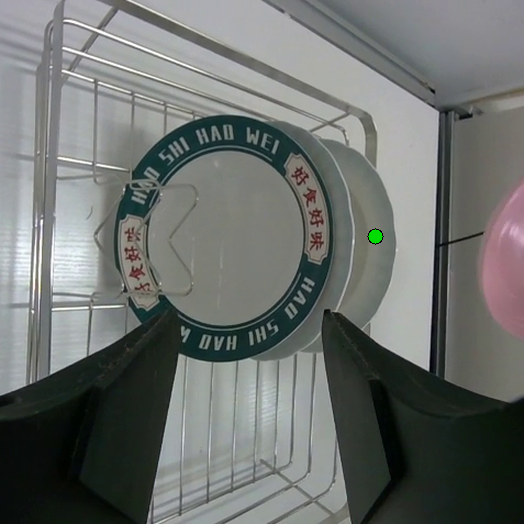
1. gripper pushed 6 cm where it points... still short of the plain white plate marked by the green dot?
Yes
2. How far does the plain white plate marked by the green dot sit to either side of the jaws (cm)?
9.0 to the right
